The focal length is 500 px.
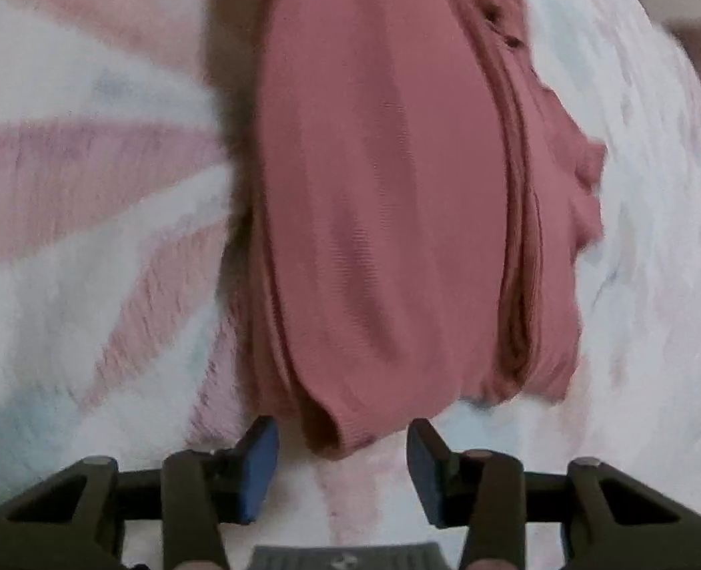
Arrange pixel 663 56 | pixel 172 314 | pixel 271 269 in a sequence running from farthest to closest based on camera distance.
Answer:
pixel 663 56 > pixel 271 269 > pixel 172 314

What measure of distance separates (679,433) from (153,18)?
3.143 feet

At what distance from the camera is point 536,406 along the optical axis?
34.8 centimetres

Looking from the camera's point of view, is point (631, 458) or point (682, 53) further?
point (682, 53)

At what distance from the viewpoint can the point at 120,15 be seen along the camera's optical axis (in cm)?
14.8

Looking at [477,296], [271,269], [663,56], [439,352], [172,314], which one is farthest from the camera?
[663,56]

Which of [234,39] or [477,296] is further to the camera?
[477,296]

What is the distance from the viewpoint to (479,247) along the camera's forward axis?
0.943 ft

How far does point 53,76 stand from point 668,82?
173.7 centimetres

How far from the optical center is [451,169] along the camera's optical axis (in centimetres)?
27.5

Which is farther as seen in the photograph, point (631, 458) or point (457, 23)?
point (631, 458)

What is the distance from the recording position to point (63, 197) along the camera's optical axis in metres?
0.131

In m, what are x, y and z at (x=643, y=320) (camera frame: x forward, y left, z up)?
(0.595, -0.396, -0.044)

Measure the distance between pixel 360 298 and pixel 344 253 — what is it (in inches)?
0.80

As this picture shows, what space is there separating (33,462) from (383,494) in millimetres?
152

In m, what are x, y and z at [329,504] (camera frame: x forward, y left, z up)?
(0.194, 0.009, -0.090)

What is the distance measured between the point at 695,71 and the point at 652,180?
4.667ft

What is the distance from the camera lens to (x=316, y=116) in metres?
0.204

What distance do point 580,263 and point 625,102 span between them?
1.610ft

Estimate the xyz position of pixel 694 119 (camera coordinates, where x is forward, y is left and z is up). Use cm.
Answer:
(137.2, -118.7, 59.1)

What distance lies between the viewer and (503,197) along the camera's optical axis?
316 millimetres

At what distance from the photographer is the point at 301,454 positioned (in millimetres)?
189

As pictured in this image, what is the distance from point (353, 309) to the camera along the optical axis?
0.209 meters
